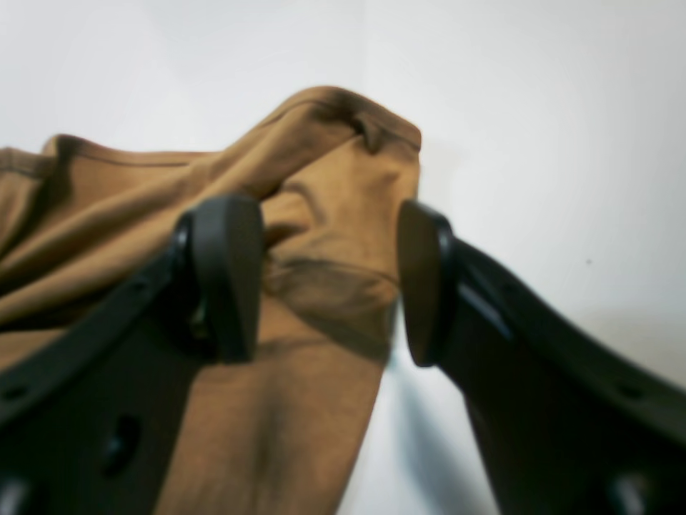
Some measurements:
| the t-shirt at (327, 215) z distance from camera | 15.5 centimetres |
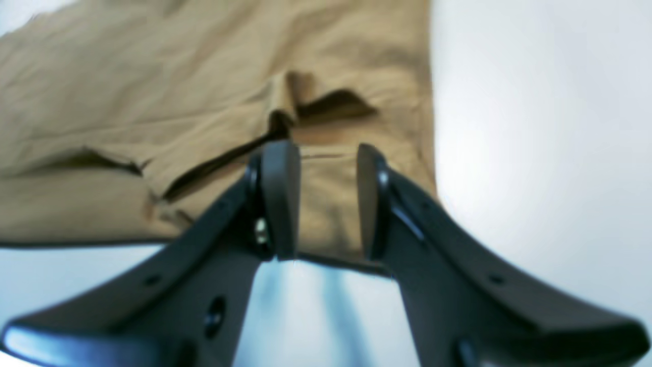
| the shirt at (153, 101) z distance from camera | 24.3 centimetres |
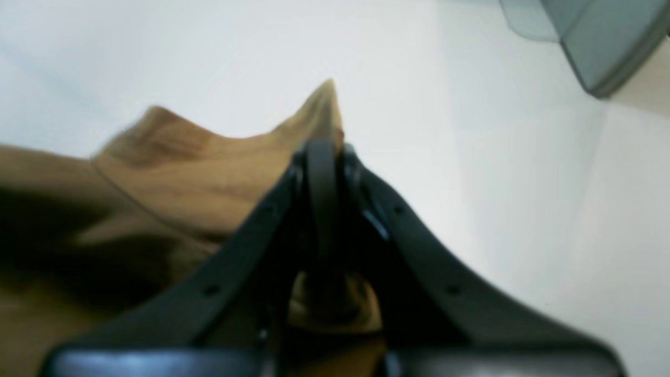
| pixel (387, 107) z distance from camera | 30.1 centimetres |
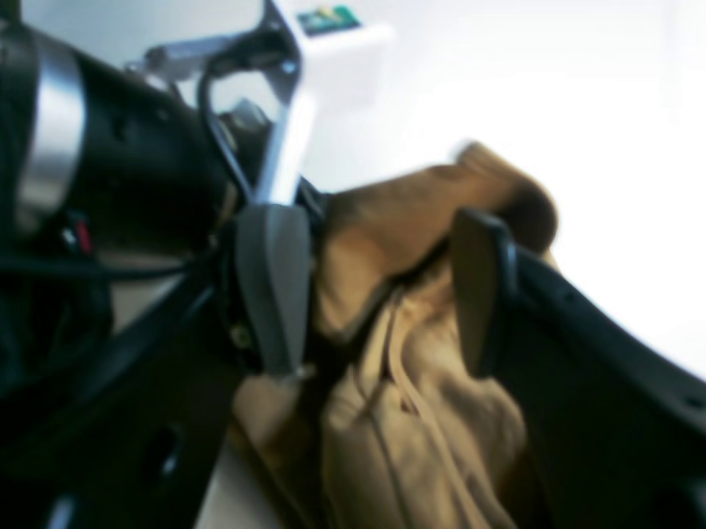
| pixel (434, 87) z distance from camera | 29.3 centimetres |
